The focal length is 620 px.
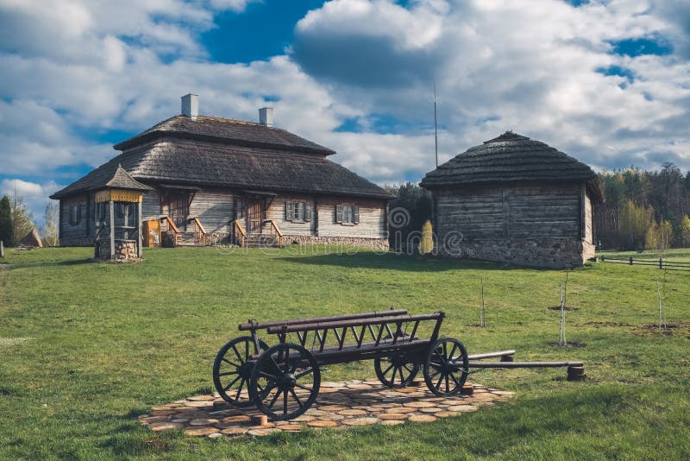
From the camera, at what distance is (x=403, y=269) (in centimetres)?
2384

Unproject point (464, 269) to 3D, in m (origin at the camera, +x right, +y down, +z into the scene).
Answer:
(4.75, 1.56, 24.66)

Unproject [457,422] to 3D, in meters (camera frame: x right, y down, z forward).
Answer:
(1.10, 1.88, 6.05)

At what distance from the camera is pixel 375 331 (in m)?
14.2

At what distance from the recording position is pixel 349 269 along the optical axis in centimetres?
2286

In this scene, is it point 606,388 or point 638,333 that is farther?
point 638,333

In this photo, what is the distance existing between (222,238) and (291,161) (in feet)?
24.5

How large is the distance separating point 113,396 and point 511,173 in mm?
22450

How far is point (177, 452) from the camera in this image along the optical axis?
210 inches

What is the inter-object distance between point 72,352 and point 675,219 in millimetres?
84013

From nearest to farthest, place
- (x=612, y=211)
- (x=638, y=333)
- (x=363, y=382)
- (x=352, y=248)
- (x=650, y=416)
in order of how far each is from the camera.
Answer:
(x=650, y=416), (x=363, y=382), (x=638, y=333), (x=352, y=248), (x=612, y=211)

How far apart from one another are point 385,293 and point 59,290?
9152mm

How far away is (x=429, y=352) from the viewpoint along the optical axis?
7348mm

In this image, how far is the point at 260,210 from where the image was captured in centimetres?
3272

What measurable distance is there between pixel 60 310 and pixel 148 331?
11.1 ft

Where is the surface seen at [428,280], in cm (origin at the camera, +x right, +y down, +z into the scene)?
(286, 170, 2130)

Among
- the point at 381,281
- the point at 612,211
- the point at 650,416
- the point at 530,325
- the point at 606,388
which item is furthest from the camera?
the point at 612,211

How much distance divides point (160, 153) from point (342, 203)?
10.7m

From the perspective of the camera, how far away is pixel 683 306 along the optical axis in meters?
17.6

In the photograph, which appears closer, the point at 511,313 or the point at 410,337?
the point at 410,337

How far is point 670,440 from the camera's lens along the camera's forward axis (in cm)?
524

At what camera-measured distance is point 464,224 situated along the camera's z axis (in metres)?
28.3
